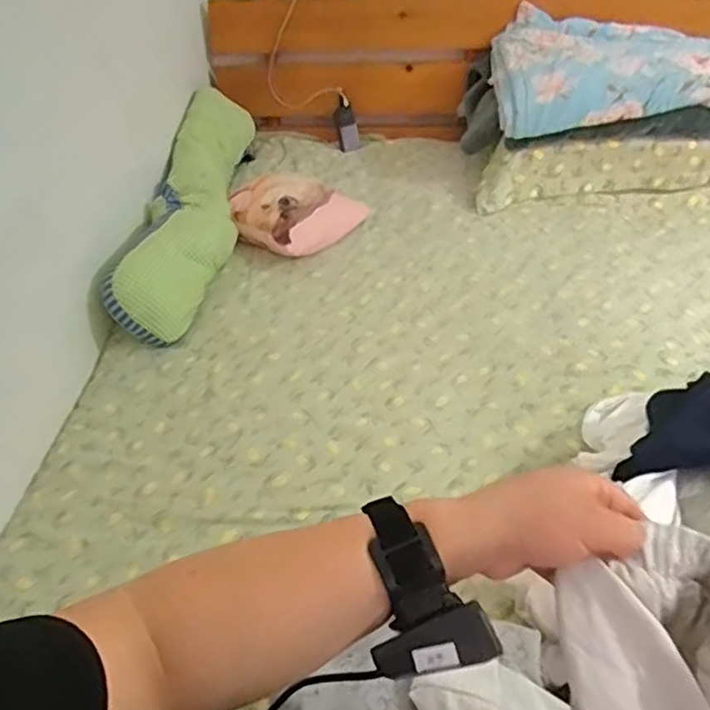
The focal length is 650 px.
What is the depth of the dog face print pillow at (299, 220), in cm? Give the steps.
Endpoints: (233, 192), (345, 235)
Real size ~ 27.7 cm
Size in pixels = sqrt((345 - 233)**2 + (235 - 192)**2) = 120 px
Distance = focal length * real size / size in pixels = 650 * 27.7 / 120 = 150.0 cm
